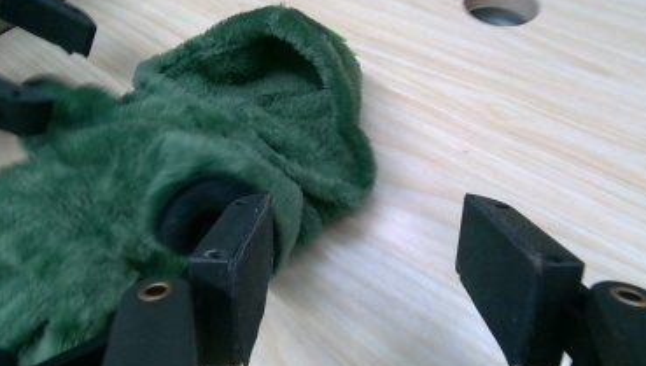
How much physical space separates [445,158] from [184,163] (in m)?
0.131

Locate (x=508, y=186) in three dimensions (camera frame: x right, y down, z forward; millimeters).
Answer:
(91, 2, 184)

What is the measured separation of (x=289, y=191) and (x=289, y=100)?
10.7 cm

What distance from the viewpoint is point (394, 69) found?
237 millimetres

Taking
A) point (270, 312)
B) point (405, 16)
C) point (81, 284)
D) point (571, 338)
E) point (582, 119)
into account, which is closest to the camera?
point (571, 338)

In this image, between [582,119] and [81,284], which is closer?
[81,284]

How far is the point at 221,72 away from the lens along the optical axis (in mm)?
218

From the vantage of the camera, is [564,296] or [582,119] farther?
[582,119]

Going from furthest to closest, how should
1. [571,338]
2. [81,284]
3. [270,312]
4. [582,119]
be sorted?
[582,119], [270,312], [81,284], [571,338]

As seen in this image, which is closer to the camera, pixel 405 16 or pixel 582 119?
pixel 582 119

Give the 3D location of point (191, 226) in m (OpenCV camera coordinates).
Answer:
(-0.036, 0.012, 0.104)

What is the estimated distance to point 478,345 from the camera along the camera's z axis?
0.146 metres

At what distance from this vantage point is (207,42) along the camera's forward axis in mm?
210

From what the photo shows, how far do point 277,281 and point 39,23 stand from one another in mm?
193

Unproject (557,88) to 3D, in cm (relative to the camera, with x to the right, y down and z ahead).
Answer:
(13.5, -5.4, 21.6)

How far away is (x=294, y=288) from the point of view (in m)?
0.166

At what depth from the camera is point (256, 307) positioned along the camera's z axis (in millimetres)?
82

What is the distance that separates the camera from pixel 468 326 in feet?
0.493

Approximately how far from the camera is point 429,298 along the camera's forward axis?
15.8 centimetres

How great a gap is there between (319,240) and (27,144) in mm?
139

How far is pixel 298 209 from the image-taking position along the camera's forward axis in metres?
0.121

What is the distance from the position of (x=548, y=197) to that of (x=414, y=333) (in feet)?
0.307

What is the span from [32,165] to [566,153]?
243 millimetres
